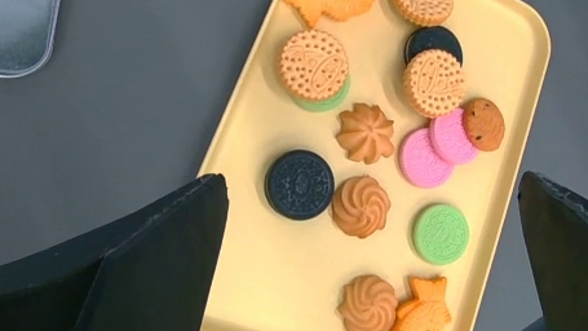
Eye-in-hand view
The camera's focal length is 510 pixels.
Since the tray at <282, 272> won't move, the brown cookie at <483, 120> must go to the left in the image to meet it.
In image terms, the vertical direction the brown cookie must move to reach the tray at <282, 272> is down.
